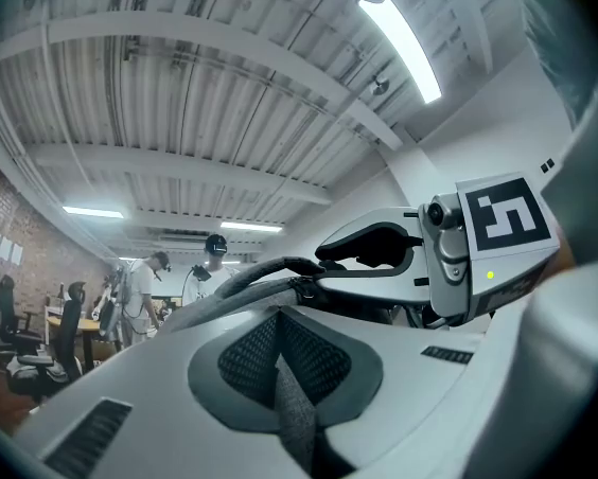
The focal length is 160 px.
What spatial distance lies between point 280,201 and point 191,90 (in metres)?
2.661

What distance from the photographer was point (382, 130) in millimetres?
1764

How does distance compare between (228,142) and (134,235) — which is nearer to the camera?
(228,142)

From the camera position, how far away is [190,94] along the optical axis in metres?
1.041

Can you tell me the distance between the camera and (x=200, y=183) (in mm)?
2381

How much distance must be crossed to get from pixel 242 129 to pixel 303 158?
3.226 feet

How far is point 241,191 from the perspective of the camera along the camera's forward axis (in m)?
2.852

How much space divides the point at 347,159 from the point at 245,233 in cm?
339.2

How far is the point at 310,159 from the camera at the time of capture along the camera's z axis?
98.33 inches

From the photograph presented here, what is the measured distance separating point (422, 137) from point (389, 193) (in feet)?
3.626

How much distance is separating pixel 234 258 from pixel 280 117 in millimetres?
4515

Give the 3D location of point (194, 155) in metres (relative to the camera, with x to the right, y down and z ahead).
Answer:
(-1.458, -1.176, 1.785)

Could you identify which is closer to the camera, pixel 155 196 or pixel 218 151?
pixel 218 151

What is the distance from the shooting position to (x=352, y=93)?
1288mm

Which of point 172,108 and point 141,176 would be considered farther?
point 141,176

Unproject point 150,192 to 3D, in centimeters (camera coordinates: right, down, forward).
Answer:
(-274.9, -83.0, 216.1)

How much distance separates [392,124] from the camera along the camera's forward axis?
2076 mm

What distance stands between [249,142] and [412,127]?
267.3 cm

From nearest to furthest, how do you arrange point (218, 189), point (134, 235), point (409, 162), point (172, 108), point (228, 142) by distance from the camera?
point (172, 108) < point (228, 142) < point (409, 162) < point (218, 189) < point (134, 235)

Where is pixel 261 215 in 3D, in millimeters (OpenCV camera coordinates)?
(-949, -600, 3922)

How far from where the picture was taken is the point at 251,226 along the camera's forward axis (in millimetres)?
3029

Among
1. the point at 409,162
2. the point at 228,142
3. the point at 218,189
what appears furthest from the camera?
the point at 218,189

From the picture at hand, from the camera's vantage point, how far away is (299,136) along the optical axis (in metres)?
1.946
